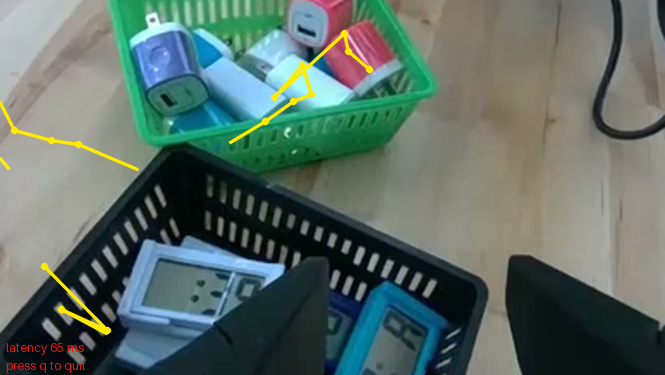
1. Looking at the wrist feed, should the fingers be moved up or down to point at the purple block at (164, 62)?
Up.
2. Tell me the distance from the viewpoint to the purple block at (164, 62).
About 26.5 cm from the camera.
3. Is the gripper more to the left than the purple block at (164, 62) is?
no
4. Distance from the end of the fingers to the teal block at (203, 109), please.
Around 21.2 cm to the teal block at (203, 109).
